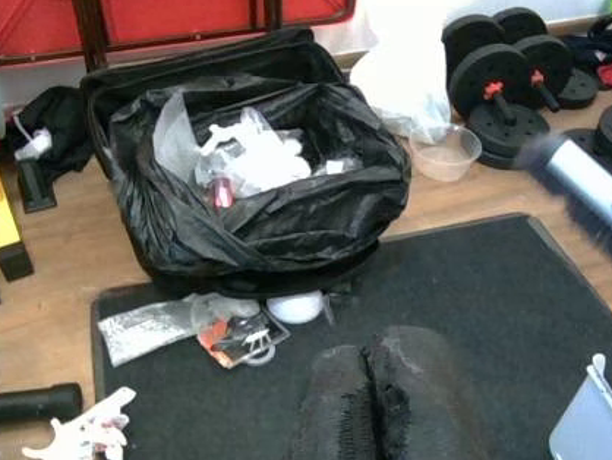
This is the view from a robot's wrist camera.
The range from the camera to the surface at (352, 416) is 7.3 cm.
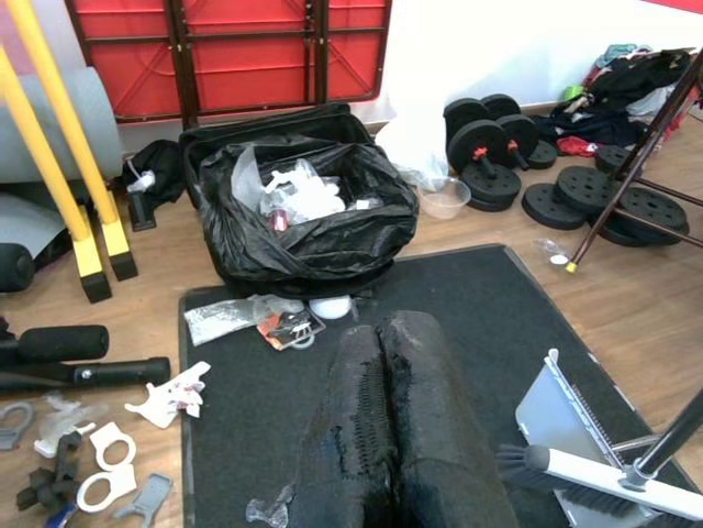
The range from the camera to the surface at (525, 470) is 59.0 cm.
